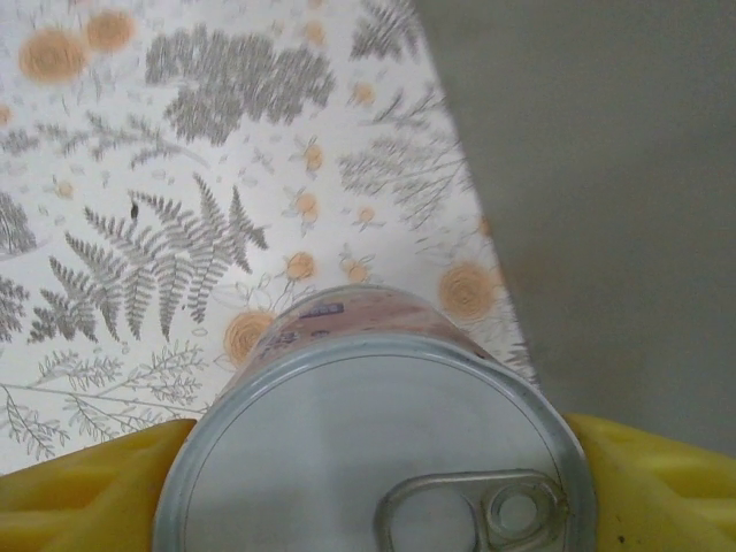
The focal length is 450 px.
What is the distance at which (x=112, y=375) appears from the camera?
279mm

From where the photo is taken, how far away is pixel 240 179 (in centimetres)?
30.8

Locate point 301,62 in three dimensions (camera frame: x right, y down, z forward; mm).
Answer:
(-51, -156, 326)

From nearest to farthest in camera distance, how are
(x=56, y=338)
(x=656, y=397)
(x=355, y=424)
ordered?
(x=355, y=424)
(x=656, y=397)
(x=56, y=338)

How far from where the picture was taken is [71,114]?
0.30 m

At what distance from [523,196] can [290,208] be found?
153mm

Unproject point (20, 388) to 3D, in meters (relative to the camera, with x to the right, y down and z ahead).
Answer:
(-0.216, 0.068, 0.272)

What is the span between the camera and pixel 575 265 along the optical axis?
231 mm

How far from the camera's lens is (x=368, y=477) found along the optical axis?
7.1 centimetres

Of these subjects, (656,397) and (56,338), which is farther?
(56,338)

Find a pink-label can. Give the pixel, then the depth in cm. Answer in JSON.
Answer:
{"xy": [380, 449], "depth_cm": 7.1}

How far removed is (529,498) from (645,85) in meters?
0.16

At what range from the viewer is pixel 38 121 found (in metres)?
0.29

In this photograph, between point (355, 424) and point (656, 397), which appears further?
point (656, 397)

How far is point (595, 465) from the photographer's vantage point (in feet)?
0.26

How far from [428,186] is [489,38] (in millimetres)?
104

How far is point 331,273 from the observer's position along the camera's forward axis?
0.31m

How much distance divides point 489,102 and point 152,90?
0.749 ft
